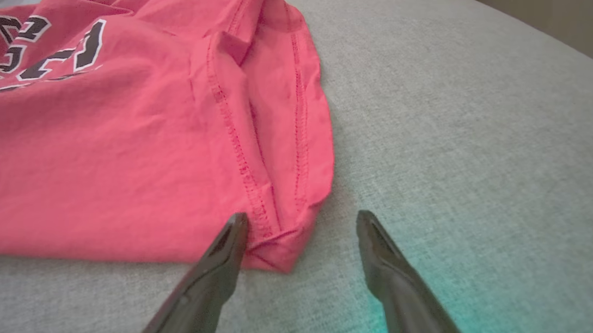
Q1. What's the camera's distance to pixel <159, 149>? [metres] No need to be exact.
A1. Depth: 0.13 m.

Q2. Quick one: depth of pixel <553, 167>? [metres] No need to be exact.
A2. It's roughly 0.12 m from the lens.

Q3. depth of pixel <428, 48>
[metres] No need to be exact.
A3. Roughly 0.20 m from the viewpoint.

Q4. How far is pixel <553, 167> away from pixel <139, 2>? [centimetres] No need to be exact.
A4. Estimated: 33 cm.

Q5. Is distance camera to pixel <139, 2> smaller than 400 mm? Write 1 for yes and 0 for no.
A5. 1

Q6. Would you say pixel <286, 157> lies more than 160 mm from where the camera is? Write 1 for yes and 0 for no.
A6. 0

